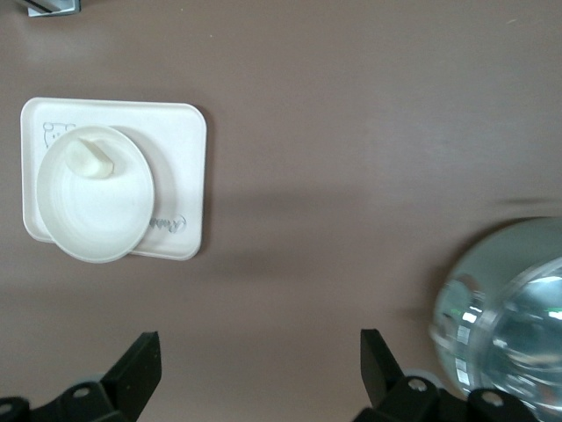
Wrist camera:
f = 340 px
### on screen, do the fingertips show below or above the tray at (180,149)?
below

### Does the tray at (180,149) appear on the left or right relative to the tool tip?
left

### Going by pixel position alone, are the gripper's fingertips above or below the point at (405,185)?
below

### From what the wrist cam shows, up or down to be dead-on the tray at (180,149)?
up

